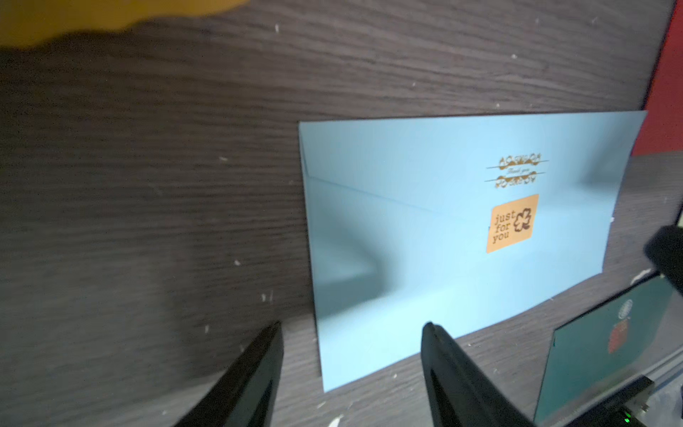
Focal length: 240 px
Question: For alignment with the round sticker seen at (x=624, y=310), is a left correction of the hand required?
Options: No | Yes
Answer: No

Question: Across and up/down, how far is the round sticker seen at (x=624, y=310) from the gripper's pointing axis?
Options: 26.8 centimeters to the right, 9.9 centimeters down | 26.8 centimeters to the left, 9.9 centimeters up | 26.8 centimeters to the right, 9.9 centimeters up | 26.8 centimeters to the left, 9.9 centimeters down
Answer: 26.8 centimeters to the right, 9.9 centimeters down

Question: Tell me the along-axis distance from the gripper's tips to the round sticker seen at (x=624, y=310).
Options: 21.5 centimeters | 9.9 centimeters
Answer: 9.9 centimeters

